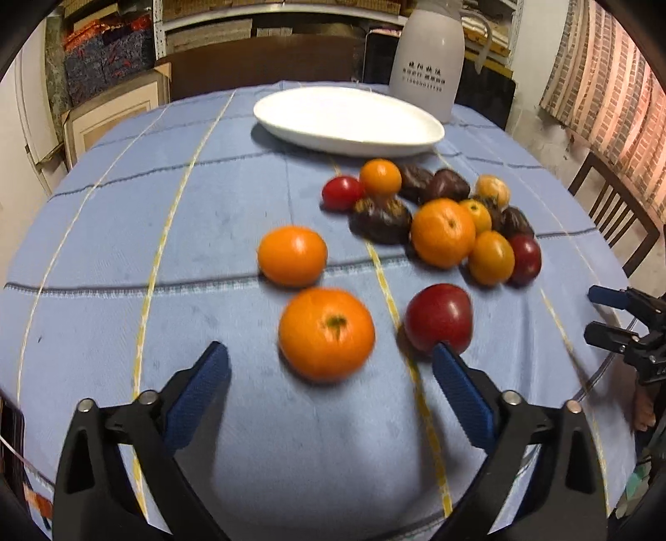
### If someone accidentally deleted half the image and the part of the blue striped cloth at x=125, y=250 vanished, which half went, right or left?
left

### Going straight to the large orange at x=327, y=334 from the red apple, does the wrist move toward the image's left or right side?
left

### Would light from a torch held at the large orange at x=327, y=334 have to travel right or left across the picture to reach the red apple?
right

